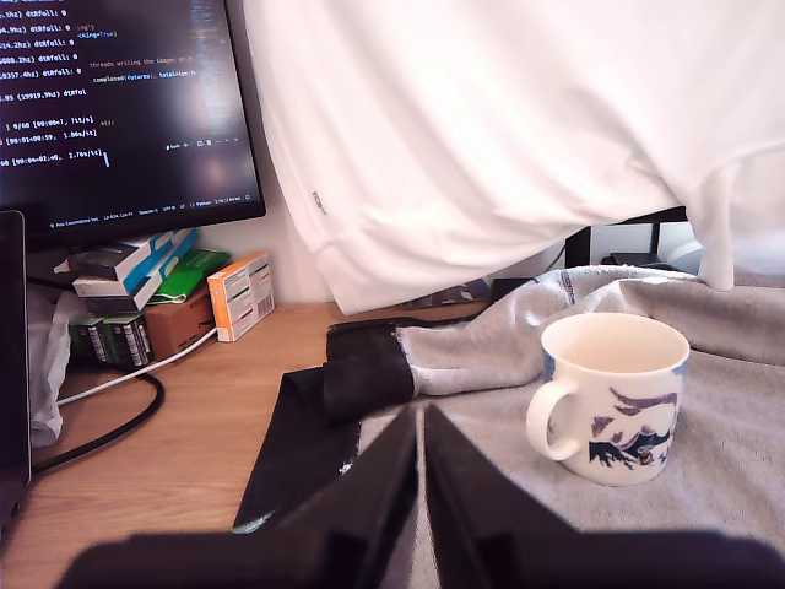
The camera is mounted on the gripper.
(1) To get the cup over to the monitor, would it have to go right or left in the image?
Solution: Left.
(2) Using the cup as the baseline, is the monitor farther from the camera or closer to it?
Solution: Farther.
(3) Suppose the fingers open to 10 centimetres. Is the cup narrow enough to slip between them? Write 1 for yes and 0 for no.
Solution: 1
(4) Compared to the cup, is the monitor down or up on screen?
Solution: Up.
